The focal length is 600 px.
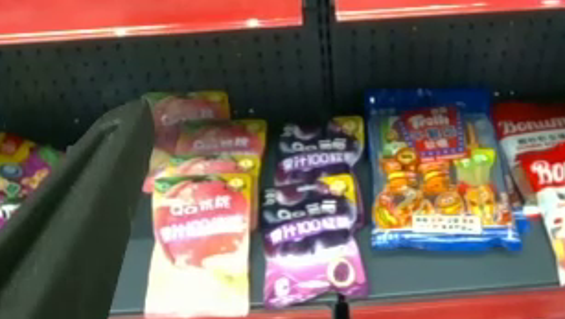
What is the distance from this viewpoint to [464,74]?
2.702 feet

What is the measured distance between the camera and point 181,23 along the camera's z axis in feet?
1.284

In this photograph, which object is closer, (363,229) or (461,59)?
(363,229)

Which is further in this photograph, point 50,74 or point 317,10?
point 50,74

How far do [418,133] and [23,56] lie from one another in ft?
1.731

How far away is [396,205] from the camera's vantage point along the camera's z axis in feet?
2.281

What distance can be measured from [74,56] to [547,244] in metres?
0.639

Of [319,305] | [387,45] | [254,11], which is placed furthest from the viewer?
[387,45]

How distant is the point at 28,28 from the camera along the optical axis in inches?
16.06

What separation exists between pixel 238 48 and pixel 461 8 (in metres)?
0.472

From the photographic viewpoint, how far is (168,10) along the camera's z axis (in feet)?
1.275

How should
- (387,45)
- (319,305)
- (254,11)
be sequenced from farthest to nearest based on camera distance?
(387,45) > (319,305) > (254,11)

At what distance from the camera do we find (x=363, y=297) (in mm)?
657

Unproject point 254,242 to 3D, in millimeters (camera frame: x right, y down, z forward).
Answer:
(-29, 97, 715)

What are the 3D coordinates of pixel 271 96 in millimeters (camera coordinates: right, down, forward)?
(-13, -87, 859)

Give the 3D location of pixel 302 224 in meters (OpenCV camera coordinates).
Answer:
(0.026, 0.076, 0.716)

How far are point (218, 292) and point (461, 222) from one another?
0.924ft

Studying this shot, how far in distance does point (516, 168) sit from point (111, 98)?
54.9 centimetres

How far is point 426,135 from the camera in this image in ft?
2.477

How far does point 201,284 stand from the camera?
0.684 meters

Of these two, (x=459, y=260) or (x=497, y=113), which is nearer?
(x=459, y=260)

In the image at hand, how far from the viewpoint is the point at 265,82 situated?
842 mm

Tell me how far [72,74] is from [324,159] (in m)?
0.364
